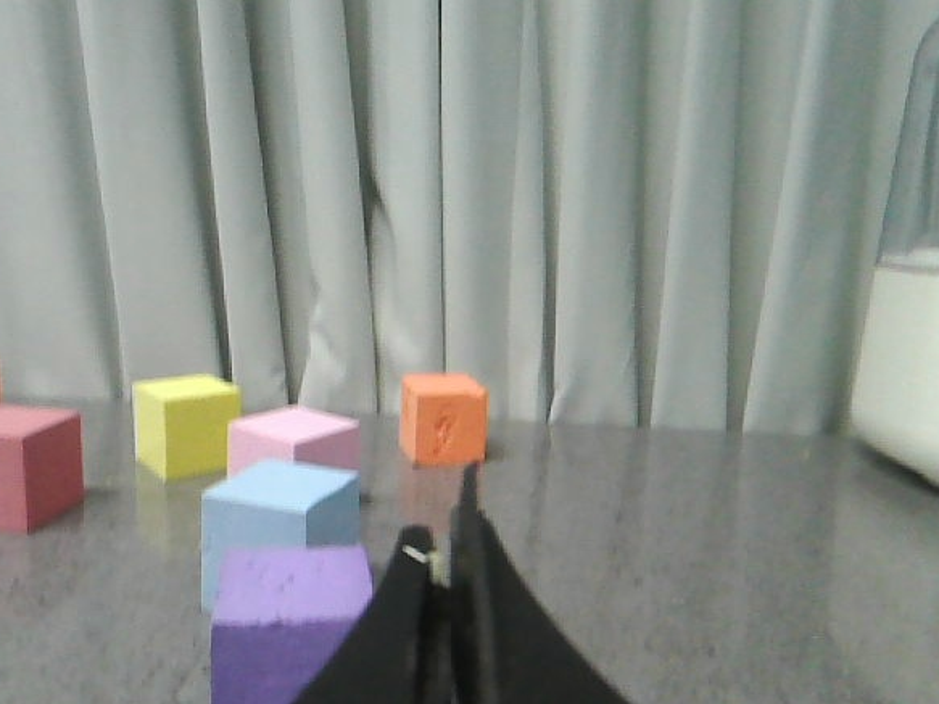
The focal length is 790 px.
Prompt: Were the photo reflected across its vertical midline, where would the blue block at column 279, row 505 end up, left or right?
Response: right

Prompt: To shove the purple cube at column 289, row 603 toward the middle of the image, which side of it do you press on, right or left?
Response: left

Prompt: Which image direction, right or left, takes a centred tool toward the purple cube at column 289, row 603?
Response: left

